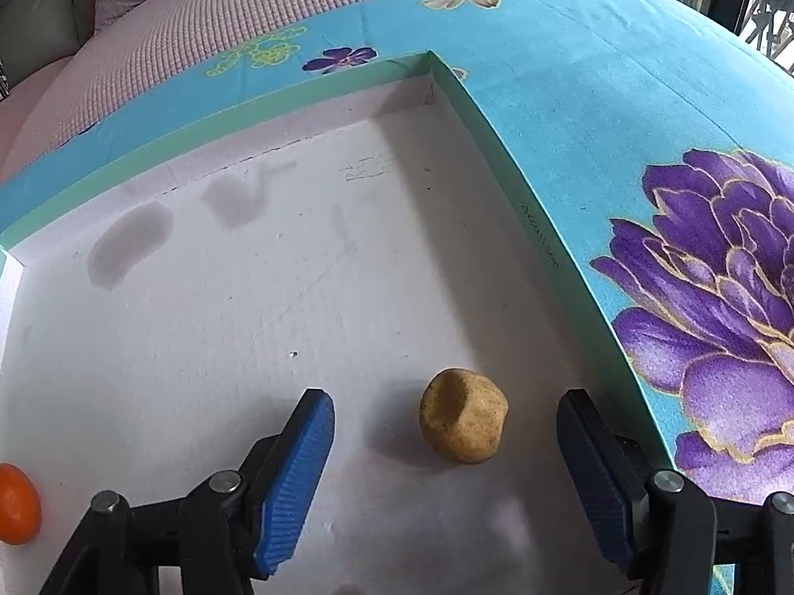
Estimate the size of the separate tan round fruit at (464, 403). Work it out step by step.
Actual size ≈ 2.4 cm
Endpoints: (451, 459), (472, 371)
Apparent size = √((472 − 451)² + (459 − 371)²) = 90 px
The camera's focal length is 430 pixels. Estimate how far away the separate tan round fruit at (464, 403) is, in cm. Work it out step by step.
Distance from the camera = focal length × actual size / apparent size = 430 × 2.4 / 90 = 11.5 cm
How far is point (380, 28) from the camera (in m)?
0.264
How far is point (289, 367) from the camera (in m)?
0.139
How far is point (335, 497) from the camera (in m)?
0.116
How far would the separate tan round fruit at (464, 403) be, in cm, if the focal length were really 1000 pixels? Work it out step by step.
Distance from the camera = focal length × actual size / apparent size = 1000 × 2.4 / 90 = 26.7 cm
